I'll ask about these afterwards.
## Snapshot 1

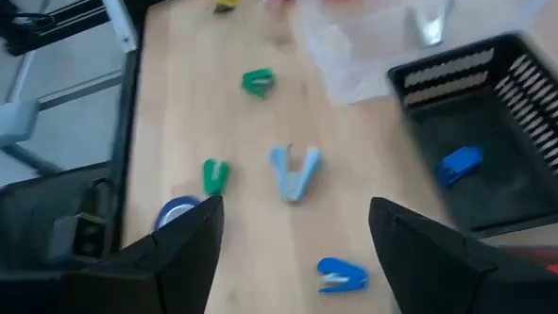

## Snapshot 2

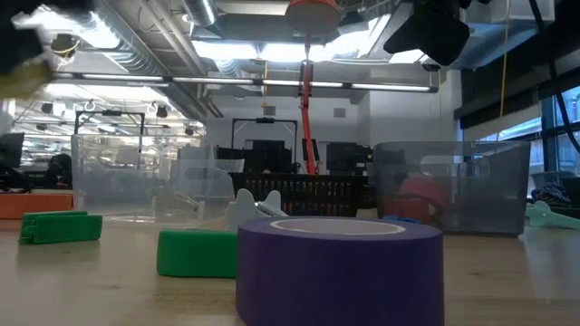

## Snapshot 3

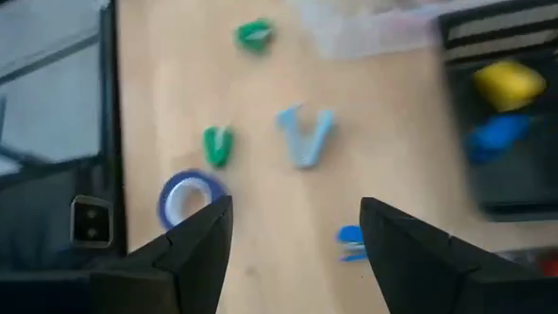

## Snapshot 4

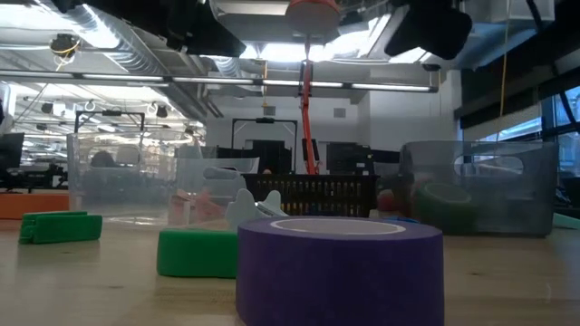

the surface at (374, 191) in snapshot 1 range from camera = 28.3 cm
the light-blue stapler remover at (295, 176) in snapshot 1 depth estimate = 29.2 cm
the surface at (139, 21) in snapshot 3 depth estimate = 39.9 cm
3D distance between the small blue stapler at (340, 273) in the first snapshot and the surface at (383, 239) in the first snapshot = 16.2 cm
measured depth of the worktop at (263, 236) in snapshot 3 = 27.1 cm
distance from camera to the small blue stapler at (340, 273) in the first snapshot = 24.3 cm
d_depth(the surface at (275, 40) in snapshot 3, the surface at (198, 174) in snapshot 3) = 5.4 cm
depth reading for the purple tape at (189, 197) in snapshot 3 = 29.8 cm
